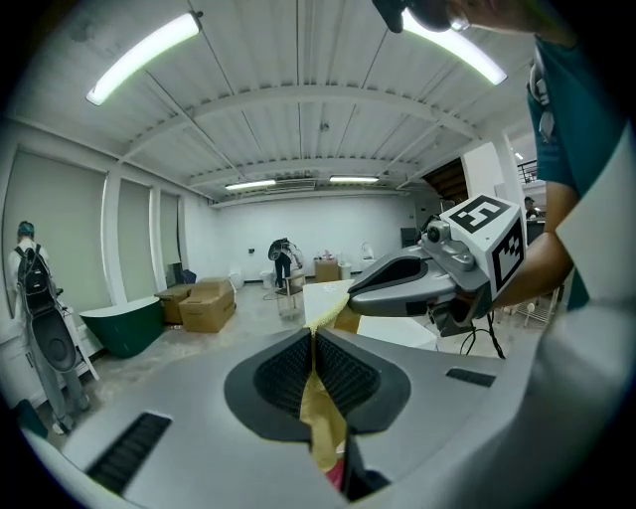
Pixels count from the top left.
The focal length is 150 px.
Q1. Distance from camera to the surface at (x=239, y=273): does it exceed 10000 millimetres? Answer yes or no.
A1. No

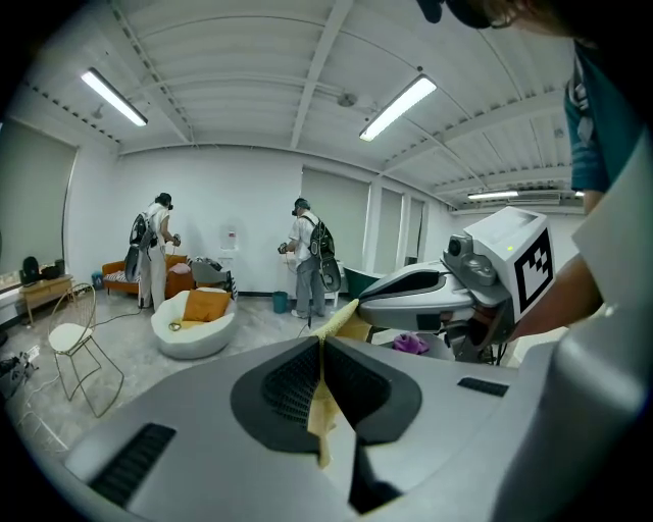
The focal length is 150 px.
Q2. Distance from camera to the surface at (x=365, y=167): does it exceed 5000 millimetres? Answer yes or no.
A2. No

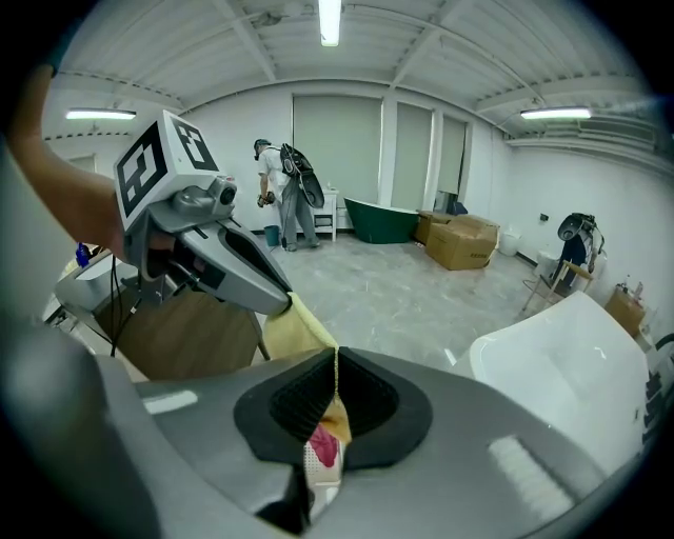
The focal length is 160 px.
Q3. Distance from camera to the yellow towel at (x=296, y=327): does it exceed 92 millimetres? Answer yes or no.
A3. Yes

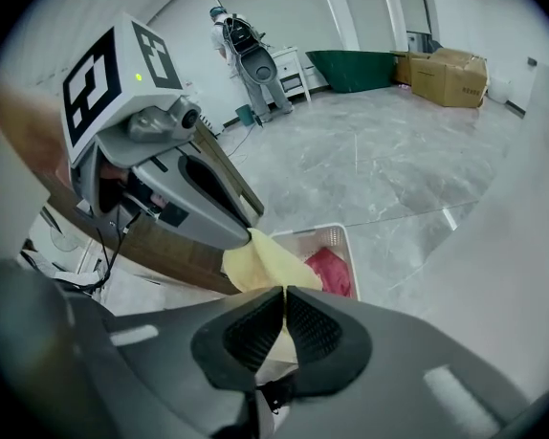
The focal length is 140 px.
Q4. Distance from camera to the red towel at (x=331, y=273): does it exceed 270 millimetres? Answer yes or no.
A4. Yes

